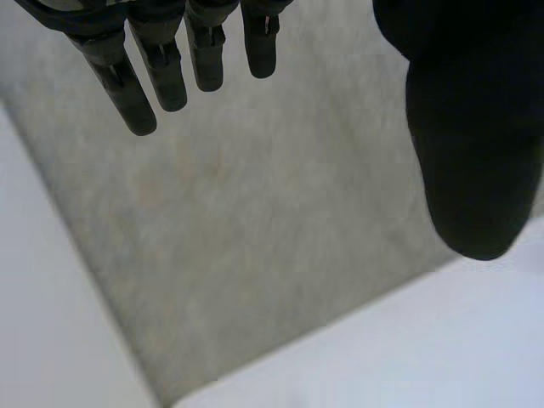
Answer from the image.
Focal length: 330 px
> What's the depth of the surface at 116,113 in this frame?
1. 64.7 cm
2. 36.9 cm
1
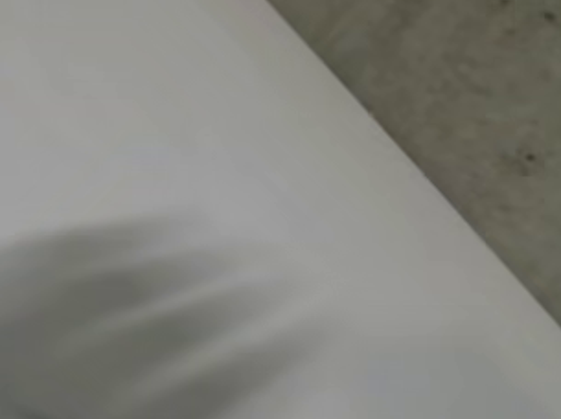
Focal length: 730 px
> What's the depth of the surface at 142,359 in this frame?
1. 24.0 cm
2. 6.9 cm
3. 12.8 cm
1
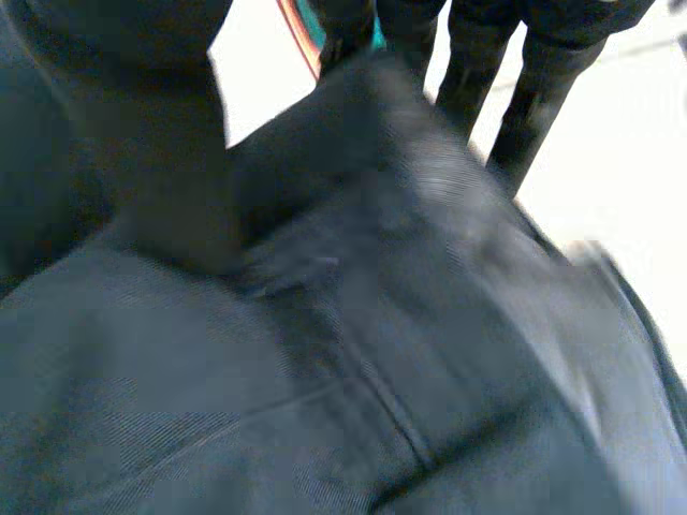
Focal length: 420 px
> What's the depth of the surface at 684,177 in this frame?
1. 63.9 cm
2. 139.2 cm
1
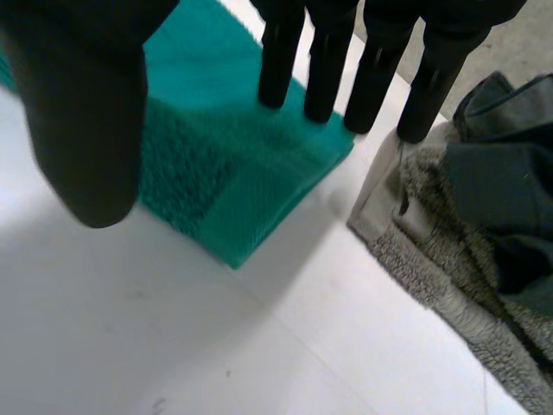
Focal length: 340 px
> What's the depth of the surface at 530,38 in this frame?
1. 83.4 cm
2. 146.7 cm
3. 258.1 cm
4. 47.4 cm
4
